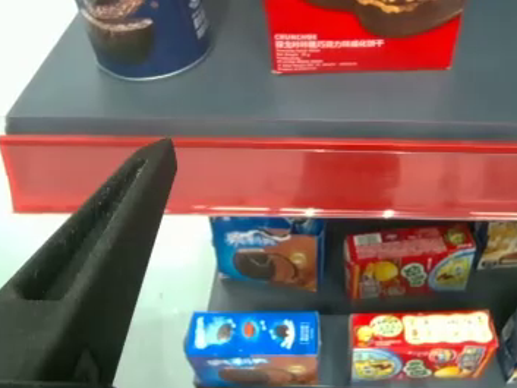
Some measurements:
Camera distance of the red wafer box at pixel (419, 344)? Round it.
49 cm
